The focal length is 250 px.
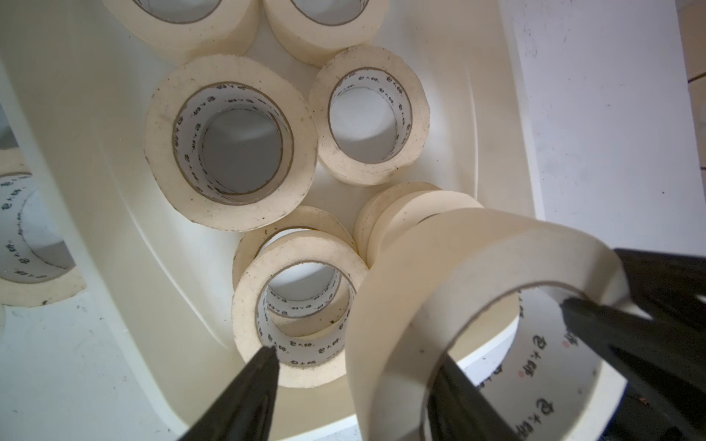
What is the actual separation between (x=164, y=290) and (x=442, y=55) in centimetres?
33.9

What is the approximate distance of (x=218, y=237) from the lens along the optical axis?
0.24 metres

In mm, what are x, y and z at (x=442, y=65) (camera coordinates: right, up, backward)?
(99, 157, -267)

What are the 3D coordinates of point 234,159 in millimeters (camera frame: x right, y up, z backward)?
(-114, 55, -241)

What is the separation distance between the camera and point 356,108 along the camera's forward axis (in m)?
0.26

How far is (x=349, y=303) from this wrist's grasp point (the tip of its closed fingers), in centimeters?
13.7

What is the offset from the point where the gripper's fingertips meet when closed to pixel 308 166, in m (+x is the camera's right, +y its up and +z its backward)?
(-0.032, 0.088, -0.089)

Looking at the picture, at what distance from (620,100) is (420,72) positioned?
0.913ft

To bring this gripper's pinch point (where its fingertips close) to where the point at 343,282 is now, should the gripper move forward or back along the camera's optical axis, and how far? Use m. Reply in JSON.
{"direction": "forward", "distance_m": 0.136}

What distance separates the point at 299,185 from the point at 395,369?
0.14 metres

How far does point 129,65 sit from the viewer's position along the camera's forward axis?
0.721 ft

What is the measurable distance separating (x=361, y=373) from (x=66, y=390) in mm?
324

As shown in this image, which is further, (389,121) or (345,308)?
(389,121)

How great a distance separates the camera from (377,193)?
0.26m

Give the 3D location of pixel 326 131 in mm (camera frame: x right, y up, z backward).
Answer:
(-23, 74, -220)

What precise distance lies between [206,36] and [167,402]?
0.26 m

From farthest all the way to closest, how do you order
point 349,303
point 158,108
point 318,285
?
1. point 318,285
2. point 349,303
3. point 158,108

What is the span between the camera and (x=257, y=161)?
0.24 meters

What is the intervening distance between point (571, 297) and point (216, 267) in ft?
0.88

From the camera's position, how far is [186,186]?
0.17 metres

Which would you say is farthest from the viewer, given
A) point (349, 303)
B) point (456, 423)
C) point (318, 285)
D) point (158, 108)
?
point (318, 285)

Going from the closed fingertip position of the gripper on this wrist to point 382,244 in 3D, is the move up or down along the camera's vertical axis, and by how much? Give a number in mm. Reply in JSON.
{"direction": "up", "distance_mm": 32}

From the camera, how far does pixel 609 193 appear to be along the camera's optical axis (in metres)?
0.33

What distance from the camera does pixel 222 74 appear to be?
0.555ft

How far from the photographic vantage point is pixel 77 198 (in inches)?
6.00

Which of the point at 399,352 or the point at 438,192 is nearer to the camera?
the point at 399,352

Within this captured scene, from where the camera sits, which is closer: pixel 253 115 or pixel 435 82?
pixel 253 115
